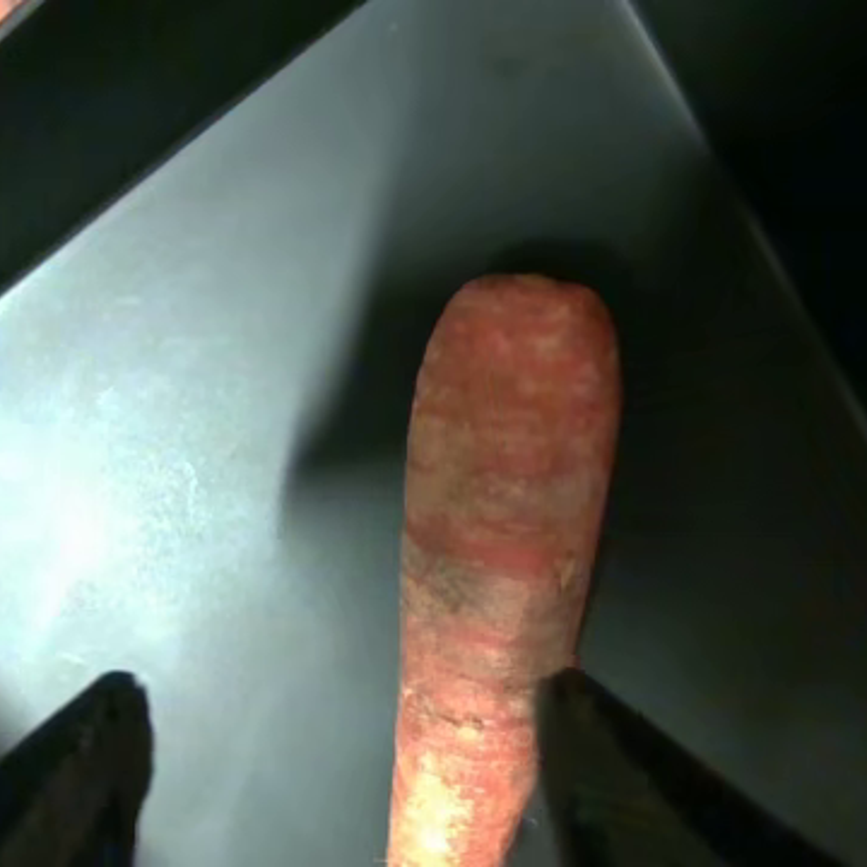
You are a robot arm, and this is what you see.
[request] Please check if the fingers are aligned to the carrot stick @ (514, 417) within 2 cm. True or false?
[reply] False.
